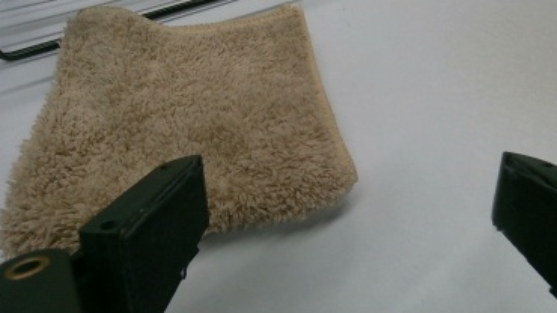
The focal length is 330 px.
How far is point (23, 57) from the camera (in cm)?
18.0
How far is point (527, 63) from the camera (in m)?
0.216
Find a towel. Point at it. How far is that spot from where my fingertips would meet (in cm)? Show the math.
Where the fingertips would meet: pixel (344, 170), depth ≈ 11.4 cm
Towel: pixel (191, 119), depth ≈ 14.1 cm
Ahead = object depth - fingertip depth = 14.1 - 11.4 = 2.7 cm
Right of the fingertips ≈ -6.4 cm
Down from the fingertips ≈ -2.0 cm
Straight-line distance = √(ahead² + right² + down²) = √(2.7² + (-6.4)² + (-2.0)²) = 7.2 cm
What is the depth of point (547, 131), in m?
0.181
